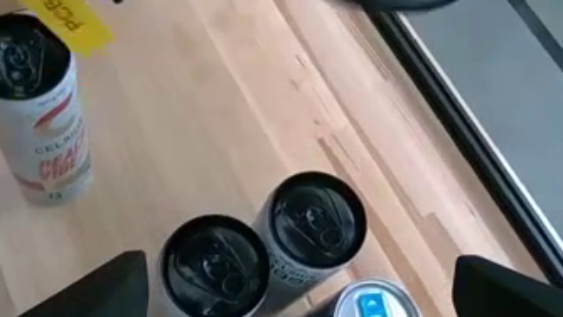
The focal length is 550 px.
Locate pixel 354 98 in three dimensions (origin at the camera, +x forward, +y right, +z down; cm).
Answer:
(58.0, 7.7, -6.2)

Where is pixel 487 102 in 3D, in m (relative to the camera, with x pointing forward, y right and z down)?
(1.795, 0.666, -0.181)

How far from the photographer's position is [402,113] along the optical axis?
58.7 centimetres

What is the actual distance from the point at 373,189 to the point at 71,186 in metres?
0.283

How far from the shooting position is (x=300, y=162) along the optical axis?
1.743ft

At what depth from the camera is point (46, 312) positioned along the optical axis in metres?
0.075

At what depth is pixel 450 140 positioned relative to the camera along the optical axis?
1.927ft

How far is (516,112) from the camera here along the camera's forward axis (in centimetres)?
180.8

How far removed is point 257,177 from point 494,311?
1.397 ft

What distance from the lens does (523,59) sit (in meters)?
1.921

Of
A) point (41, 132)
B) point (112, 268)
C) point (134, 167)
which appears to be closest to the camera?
point (112, 268)

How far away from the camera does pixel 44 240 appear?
400 millimetres

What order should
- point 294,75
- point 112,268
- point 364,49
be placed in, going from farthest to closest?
1. point 364,49
2. point 294,75
3. point 112,268

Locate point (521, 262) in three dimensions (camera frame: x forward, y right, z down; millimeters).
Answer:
(544, 238, 103)

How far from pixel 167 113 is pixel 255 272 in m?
0.237

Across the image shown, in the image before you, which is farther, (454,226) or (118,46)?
(454,226)

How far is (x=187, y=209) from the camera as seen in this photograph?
437 mm

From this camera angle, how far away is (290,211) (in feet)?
0.954

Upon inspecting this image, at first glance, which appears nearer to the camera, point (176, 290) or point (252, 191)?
point (176, 290)

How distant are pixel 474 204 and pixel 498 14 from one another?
163.7cm

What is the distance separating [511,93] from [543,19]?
405 millimetres

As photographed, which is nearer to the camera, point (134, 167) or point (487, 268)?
point (487, 268)

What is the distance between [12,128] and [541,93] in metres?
1.886
